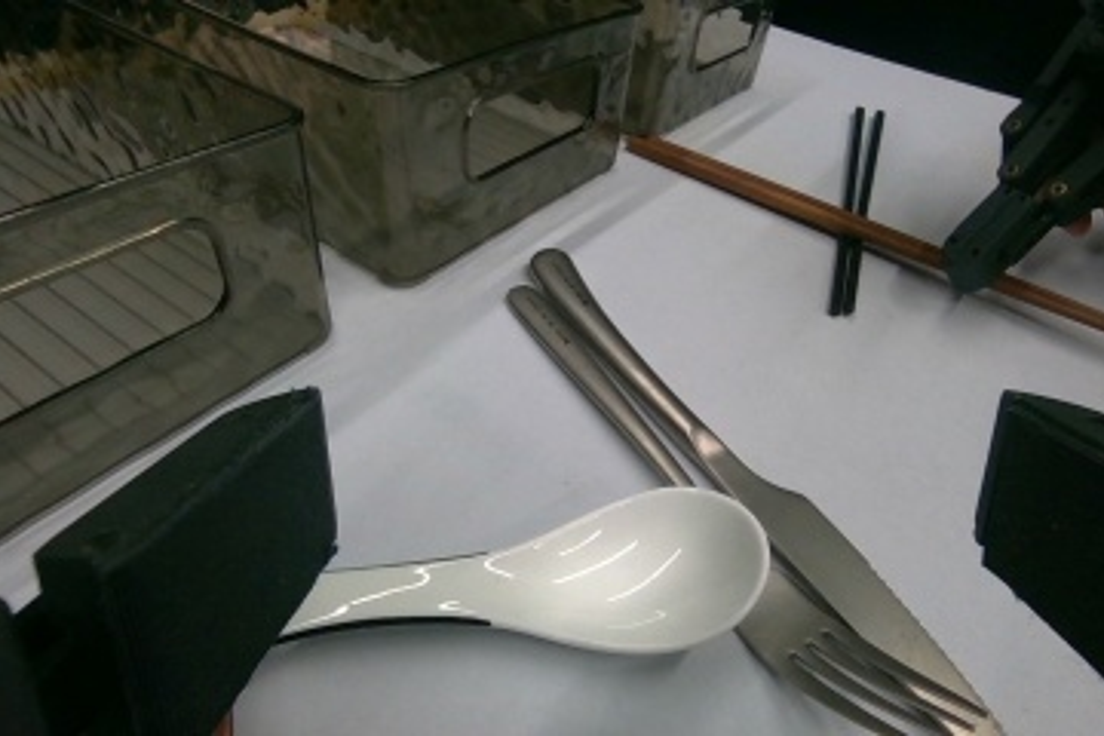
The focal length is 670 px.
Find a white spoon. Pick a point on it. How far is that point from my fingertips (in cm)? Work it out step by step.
Where the fingertips would meet: at (651, 412), depth ≈ 11.4 cm
White spoon: at (621, 568), depth ≈ 16.8 cm
Forward = object depth − fingertip depth = 16.8 − 11.4 = 5.4 cm
Right of the fingertips ≈ -0.3 cm
Down from the fingertips ≈ 4.3 cm
Distance = √(forward² + right² + down²) = √(5.4² + (-0.3)² + 4.3²) = 6.9 cm
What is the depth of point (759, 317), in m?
0.27
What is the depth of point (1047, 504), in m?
0.07
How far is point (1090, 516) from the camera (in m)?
0.07
